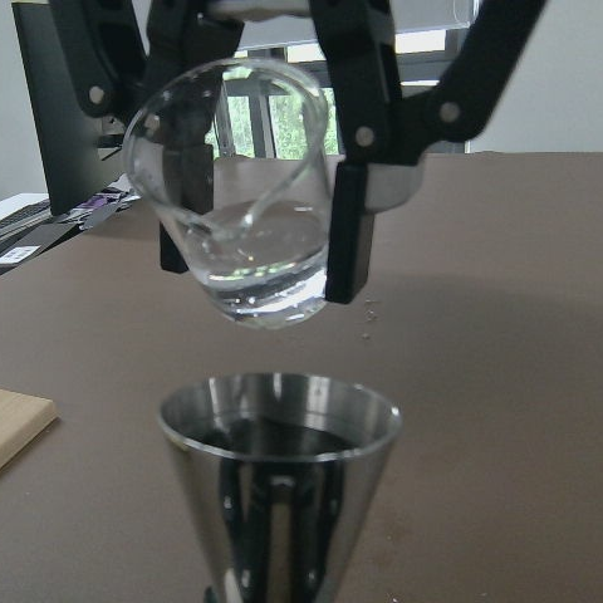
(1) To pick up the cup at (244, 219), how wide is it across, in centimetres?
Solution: 4.8 centimetres wide.
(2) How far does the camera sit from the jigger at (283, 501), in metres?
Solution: Estimated at 0.120 metres.
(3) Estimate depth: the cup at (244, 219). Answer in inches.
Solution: Close to 5.7 inches.
